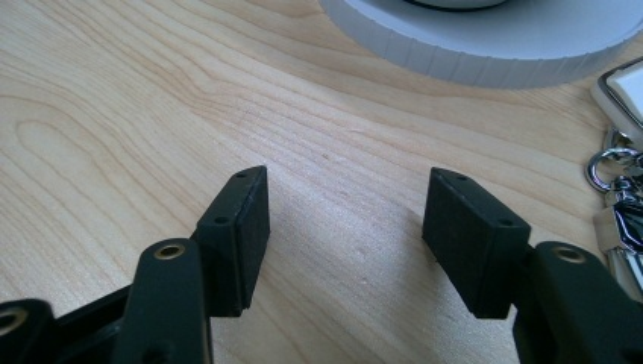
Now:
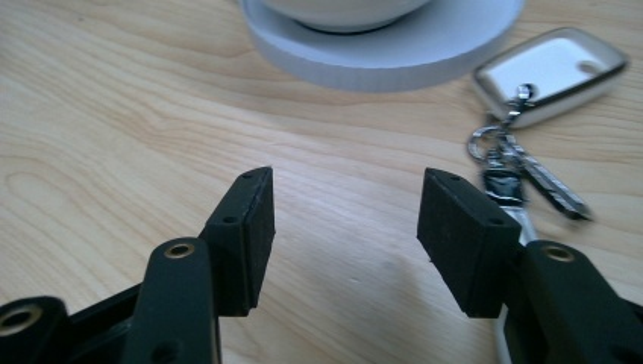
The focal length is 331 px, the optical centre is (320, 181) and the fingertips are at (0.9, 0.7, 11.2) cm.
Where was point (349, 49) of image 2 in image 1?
[451, 28]
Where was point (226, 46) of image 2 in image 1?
[290, 3]
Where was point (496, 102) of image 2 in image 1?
[631, 119]
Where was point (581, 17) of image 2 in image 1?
out of view
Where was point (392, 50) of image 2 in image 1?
[501, 38]
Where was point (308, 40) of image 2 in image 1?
[400, 11]
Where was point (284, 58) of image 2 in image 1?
[366, 27]
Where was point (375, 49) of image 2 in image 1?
[481, 33]
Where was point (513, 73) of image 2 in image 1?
out of view
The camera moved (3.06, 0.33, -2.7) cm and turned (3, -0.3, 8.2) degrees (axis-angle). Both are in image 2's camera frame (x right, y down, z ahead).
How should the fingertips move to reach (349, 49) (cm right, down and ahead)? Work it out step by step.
In image 1: (451, 28)
Lens distortion: small
With the camera's turn undone = (451, 28) rotated by (-3, 0.3, -8.2) degrees = (428, 32)
Parallax in x = 428 - 349 = 79 px
Pixels from centre = 428 - 320 = 108 px
Depth = (focal length * move right - pixels from centre * move ahead) / parallax = (331 * 3.06 - 108 * (-2.7)) / 79 = (1012.86 - (-291.6)) / 79 = 1304.46 / 79 = 16.5 cm
Right of the camera = (x - centre x) * depth / focal length = (349 - 320) * 16.5 / 331 = 1.4 cm
Down from the camera = (y - centre y) * depth / focal length = (49 - 181) * 16.5 / 331 = -6.6 cm
From the fingertips = (right, down, depth) - fingertips = (1.4, -6.6, 16.5) - (0.9, 0.7, 11.2) = (0.5, -7.3, 5.3) cm
Would closing now pinch that exact spot? no
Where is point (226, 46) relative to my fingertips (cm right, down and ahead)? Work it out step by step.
In image 1: (290, 3)
Lens distortion: small
With the camera's turn undone = (290, 3) rotated by (-3, 0.3, -8.2) degrees = (269, 31)
Parallax in x = 269 - 226 = 43 px
Pixels from centre = 269 - 320 = -51 px
Depth = (focal length * move right - pixels from centre * move ahead) / parallax = (331 * 3.06 - (-51) * (-2.7)) / 43 = (1012.86 - 137.7) / 43 = 875.16 / 43 = 20.4 cm
Right of the camera = (x - centre x) * depth / focal length = (226 - 320) * 20.4 / 331 = -5.8 cm
Down from the camera = (y - centre y) * depth / focal length = (46 - 181) * 20.4 / 331 = -8.3 cm
From the fingertips = (right, down, depth) - fingertips = (-5.8, -8.3, 20.4) - (0.9, 0.7, 11.2) = (-6.7, -9.0, 9.2) cm
Would closing now pinch that exact spot? no
